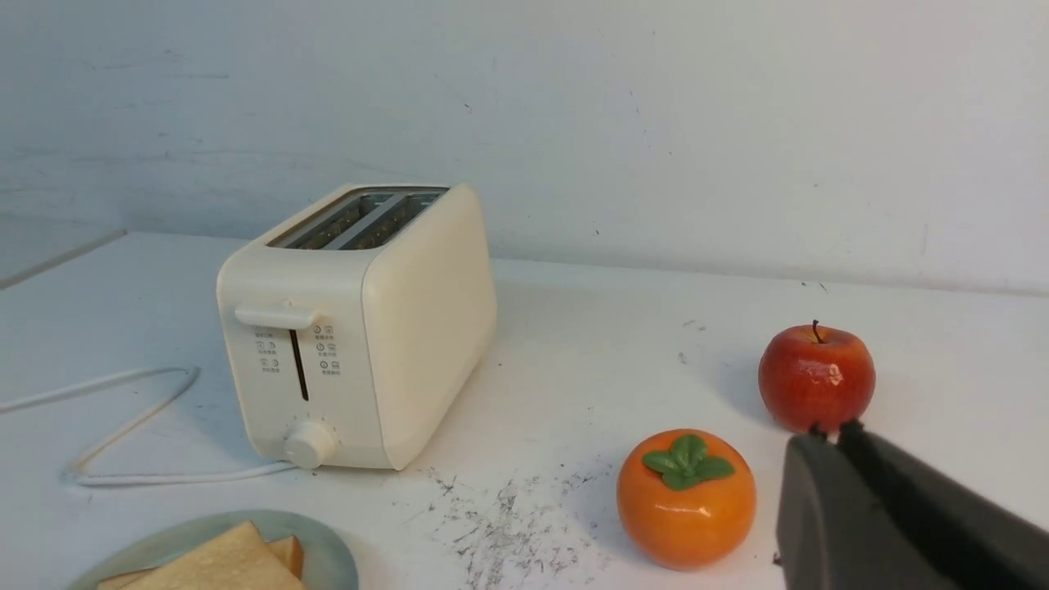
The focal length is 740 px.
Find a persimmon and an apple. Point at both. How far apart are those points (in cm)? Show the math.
Persimmon: pixel (686, 490), depth ≈ 42.7 cm
Apple: pixel (817, 363), depth ≈ 51.5 cm
Offset across the image ≈ 12.7 cm
Depth offset = 51.5 - 42.7 = 8.8 cm
Total distance = √(offset across the image² + depth offset²) = √(12.7² + 8.8²) = 15.5 cm
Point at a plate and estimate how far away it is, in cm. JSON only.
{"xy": [329, 568], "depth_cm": 46.6}
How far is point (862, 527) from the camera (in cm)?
8.6
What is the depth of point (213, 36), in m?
0.931
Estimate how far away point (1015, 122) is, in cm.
66.4
